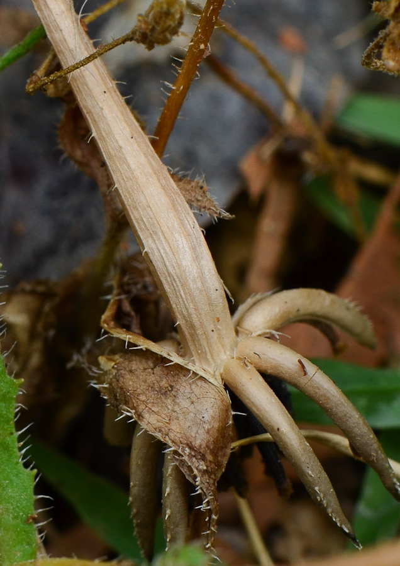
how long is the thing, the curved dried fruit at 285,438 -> ~2.1 cm.
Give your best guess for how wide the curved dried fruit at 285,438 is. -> ~0.2 cm.
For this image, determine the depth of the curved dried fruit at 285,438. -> ~7.7 cm.
